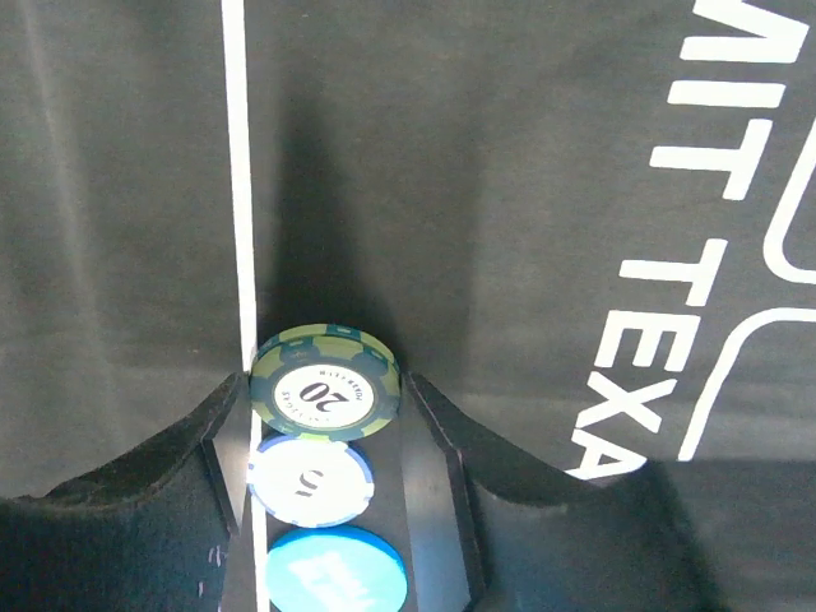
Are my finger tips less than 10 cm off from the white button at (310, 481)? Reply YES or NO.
YES
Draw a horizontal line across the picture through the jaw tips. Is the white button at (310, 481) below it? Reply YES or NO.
YES
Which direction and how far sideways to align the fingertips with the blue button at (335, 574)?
right: 0.2 cm
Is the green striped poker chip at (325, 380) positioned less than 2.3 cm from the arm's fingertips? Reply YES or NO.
YES
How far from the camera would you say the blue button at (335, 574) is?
~18.9 cm
